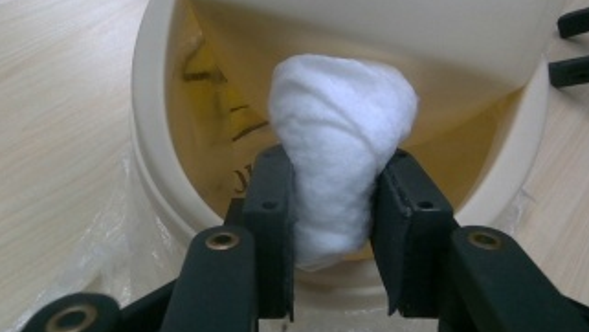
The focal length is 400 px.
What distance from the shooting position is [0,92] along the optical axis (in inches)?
11.85

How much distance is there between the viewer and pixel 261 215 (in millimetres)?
76

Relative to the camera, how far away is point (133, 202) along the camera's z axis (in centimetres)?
25.9

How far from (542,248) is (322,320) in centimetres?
15.5

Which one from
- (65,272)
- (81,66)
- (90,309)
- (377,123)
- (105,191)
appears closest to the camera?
(90,309)

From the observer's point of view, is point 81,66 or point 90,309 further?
point 81,66

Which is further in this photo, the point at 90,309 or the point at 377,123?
the point at 377,123

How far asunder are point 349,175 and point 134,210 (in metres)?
0.204

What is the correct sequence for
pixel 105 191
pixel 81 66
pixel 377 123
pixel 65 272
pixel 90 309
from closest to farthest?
pixel 90 309 < pixel 377 123 < pixel 65 272 < pixel 105 191 < pixel 81 66

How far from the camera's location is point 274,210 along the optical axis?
76mm

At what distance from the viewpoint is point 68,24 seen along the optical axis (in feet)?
1.147

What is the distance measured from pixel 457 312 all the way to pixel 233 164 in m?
0.215

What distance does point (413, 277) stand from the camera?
80mm

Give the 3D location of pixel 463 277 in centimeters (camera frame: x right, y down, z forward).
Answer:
(2.8, 1.8, 6.6)

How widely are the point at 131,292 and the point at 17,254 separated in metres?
0.074

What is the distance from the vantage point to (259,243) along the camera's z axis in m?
0.077

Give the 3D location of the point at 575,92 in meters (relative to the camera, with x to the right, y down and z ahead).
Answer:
(0.249, -0.065, 0.348)

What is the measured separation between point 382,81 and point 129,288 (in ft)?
0.672

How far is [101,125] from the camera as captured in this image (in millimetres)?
292

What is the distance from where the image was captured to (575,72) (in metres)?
0.328

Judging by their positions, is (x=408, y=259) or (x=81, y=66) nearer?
(x=408, y=259)

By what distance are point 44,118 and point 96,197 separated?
0.084m

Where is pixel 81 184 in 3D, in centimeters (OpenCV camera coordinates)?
(-14.2, 1.2, 26.4)
